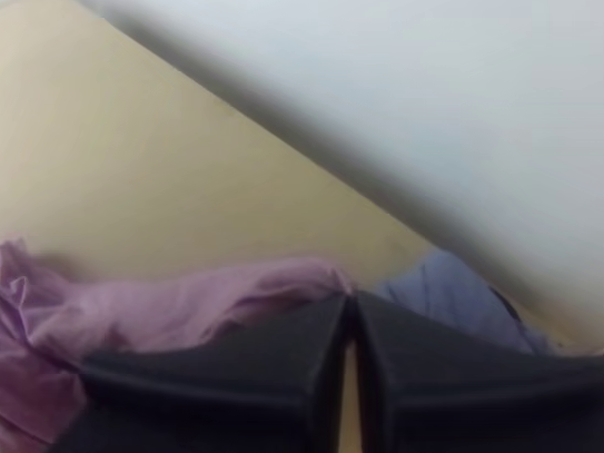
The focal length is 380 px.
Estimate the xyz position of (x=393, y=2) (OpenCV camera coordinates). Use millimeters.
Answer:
(126, -328, 481)

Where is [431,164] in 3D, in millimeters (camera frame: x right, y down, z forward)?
(222, -107, 628)

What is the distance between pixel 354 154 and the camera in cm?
70.7

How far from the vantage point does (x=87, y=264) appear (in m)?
0.339

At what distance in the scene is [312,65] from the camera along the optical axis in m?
0.631

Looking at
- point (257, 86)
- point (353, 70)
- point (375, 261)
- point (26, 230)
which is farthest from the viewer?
point (257, 86)

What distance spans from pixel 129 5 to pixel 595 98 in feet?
3.359

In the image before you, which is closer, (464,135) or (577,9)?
(577,9)

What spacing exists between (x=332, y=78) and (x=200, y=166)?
1.013 feet

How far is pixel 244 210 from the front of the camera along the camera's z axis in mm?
433

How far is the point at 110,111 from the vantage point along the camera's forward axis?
17.85 inches

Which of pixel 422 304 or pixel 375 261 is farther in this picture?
pixel 375 261

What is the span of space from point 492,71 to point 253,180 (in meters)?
0.368

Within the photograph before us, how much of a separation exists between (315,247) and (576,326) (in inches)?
26.14

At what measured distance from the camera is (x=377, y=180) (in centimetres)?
71.9

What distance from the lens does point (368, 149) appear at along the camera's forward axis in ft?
2.236

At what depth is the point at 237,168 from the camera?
463 millimetres

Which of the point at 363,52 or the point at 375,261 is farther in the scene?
the point at 363,52

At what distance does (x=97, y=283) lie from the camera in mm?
332

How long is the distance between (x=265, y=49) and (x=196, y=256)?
458 mm

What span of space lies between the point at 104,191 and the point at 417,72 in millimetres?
469

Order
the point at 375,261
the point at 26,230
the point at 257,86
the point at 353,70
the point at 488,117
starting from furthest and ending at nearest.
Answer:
the point at 257,86 > the point at 353,70 > the point at 488,117 > the point at 375,261 > the point at 26,230

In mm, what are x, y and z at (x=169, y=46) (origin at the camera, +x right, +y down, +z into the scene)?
(-326, -415, 795)
